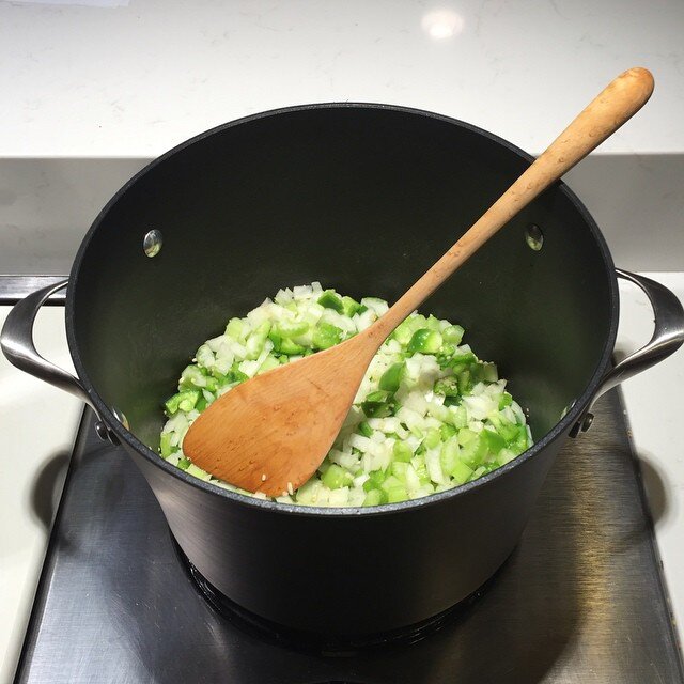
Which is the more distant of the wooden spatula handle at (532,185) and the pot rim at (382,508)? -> The wooden spatula handle
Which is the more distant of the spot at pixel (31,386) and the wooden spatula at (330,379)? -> The spot at pixel (31,386)
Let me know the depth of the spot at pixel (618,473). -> 26.8 inches
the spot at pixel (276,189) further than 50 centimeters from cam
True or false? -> True
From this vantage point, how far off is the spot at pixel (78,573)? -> 25.6 inches
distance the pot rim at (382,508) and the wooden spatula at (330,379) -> 5.3 inches
